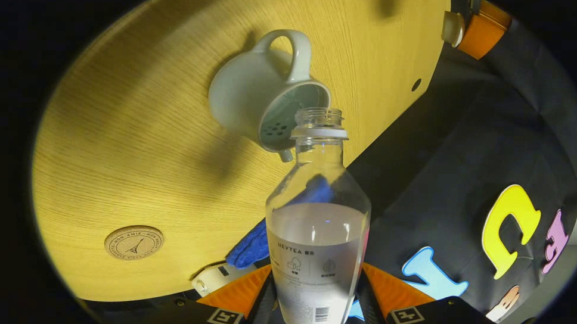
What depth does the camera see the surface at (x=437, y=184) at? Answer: The surface at (x=437, y=184) sits about 40.8 centimeters away.
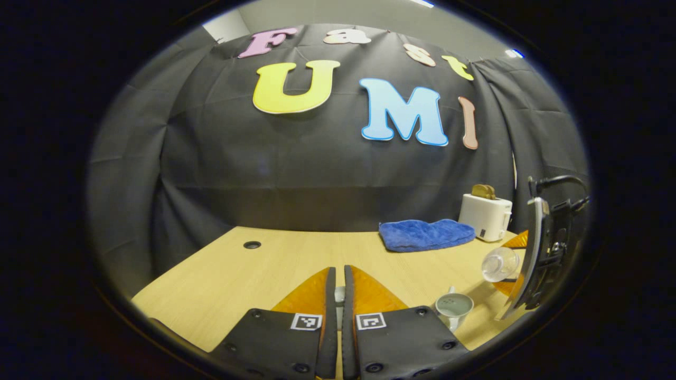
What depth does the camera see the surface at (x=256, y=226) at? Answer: The surface at (x=256, y=226) sits about 60.1 centimeters away.
